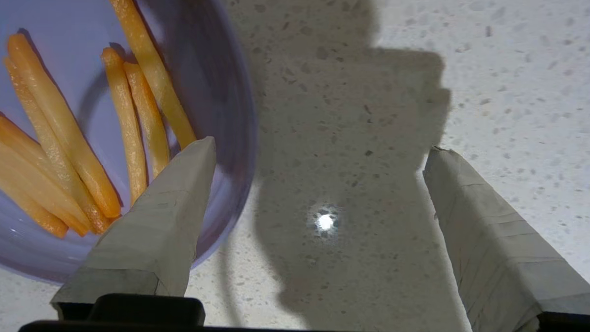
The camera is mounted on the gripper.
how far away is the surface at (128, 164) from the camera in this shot Looks like 15.8 centimetres.
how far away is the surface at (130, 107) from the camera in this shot Looks like 14.7 centimetres.
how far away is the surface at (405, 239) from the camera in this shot Looks like 17.7 centimetres.
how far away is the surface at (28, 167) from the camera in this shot Looks like 15.6 centimetres.
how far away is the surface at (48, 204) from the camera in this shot Looks like 16.2 centimetres.
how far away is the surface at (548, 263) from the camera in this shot Looks like 7.5 centimetres.
